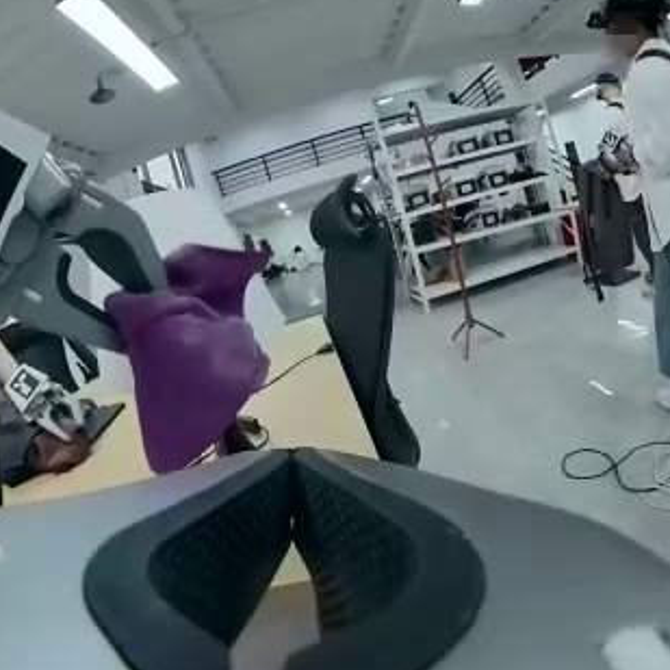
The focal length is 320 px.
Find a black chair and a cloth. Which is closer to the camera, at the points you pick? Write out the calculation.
Black chair: pixel (363, 315), depth ≈ 63.2 cm
Cloth: pixel (185, 345), depth ≈ 19.3 cm
Comparison: 19.3 < 63.2
Answer: cloth
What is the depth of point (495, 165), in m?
3.071
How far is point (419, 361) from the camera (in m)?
2.207
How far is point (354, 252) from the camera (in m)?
0.677
